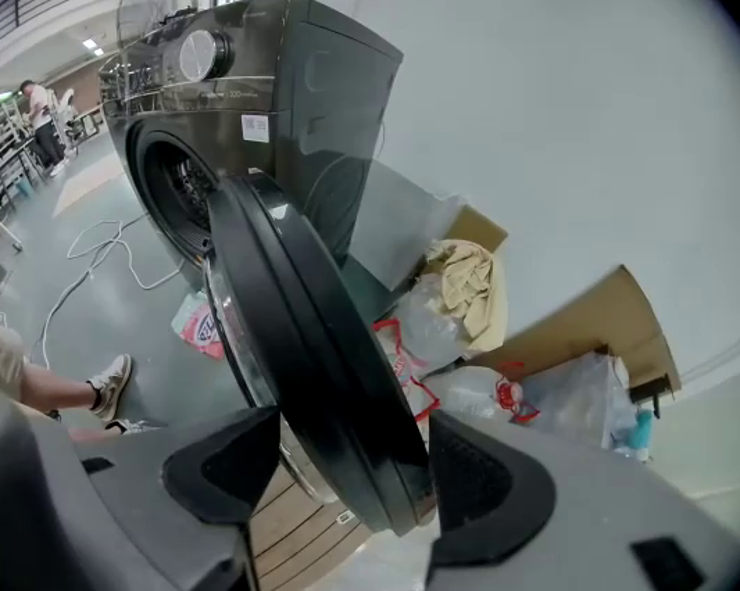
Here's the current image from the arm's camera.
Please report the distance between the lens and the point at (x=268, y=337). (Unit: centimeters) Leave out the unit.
6.9
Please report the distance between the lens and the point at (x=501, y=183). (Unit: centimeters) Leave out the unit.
63.4
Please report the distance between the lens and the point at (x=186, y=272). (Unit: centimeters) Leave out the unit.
67.0
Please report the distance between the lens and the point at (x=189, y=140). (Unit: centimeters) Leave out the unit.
23.0
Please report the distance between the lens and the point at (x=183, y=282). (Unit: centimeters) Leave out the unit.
75.4
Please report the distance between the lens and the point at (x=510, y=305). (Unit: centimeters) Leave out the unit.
84.3
